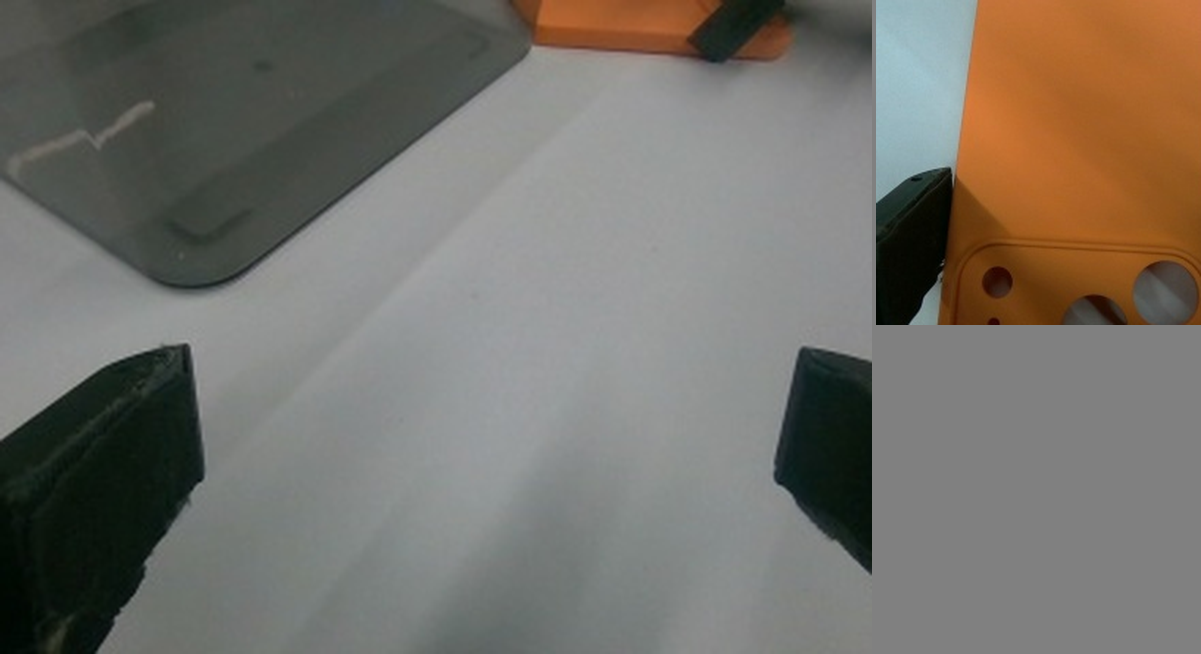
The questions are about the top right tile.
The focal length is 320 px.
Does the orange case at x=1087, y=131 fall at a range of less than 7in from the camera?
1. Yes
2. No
1
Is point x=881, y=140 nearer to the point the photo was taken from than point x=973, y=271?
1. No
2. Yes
1
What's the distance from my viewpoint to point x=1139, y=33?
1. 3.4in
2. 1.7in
1
